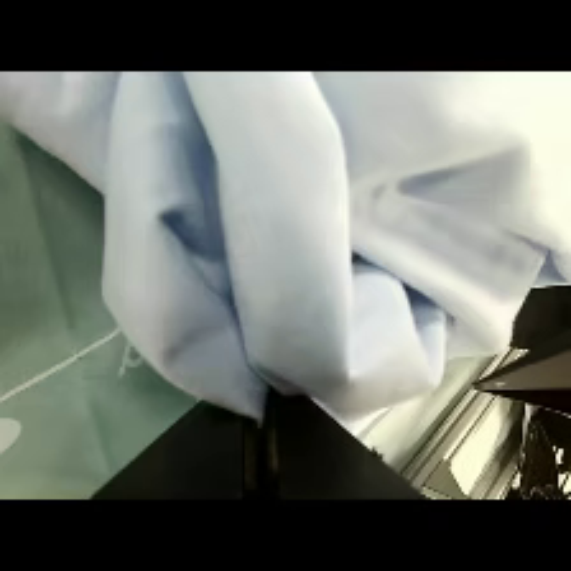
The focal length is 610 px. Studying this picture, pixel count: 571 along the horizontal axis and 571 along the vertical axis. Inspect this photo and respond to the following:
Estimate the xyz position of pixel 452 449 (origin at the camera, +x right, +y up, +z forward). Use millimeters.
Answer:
(133, -111, 438)

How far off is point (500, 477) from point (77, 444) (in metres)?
0.463

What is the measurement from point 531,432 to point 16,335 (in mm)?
500

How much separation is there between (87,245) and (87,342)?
29 mm

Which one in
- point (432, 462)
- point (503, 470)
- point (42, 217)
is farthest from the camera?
point (503, 470)

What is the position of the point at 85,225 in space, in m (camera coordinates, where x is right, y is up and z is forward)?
(-0.050, 0.019, 0.169)

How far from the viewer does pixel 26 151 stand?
15.1 centimetres

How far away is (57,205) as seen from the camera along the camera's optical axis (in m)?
0.161

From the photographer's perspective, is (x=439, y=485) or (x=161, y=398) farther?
(x=439, y=485)

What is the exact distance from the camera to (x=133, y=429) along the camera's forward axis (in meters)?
0.197

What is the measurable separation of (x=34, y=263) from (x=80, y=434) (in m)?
0.054

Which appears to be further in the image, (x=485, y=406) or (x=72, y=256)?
(x=485, y=406)

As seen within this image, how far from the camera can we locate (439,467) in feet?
1.395

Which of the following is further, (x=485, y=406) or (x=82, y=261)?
(x=485, y=406)

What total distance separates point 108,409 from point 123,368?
1.3 cm

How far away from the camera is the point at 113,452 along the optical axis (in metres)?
0.193

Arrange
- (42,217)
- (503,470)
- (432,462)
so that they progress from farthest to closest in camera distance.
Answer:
(503,470)
(432,462)
(42,217)

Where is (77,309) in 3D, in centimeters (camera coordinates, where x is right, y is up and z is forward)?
(-5.3, -0.4, 17.3)

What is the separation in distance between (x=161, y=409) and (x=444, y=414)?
26.6cm

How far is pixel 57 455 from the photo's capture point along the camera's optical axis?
0.177m

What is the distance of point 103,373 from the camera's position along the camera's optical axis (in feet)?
0.603

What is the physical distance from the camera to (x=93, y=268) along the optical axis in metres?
0.174

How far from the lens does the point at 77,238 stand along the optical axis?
0.168 meters
